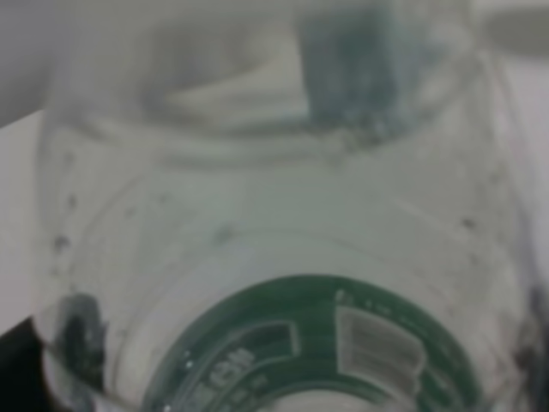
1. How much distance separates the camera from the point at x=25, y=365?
Roughly 9.1 cm.
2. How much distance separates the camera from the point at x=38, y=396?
Roughly 9.5 cm.
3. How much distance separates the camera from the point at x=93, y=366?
Roughly 11.7 cm.
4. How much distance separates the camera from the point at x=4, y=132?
Roughly 26.7 cm.
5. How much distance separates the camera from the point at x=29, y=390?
Roughly 9.2 cm.
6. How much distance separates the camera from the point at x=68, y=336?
Roughly 10.9 cm.
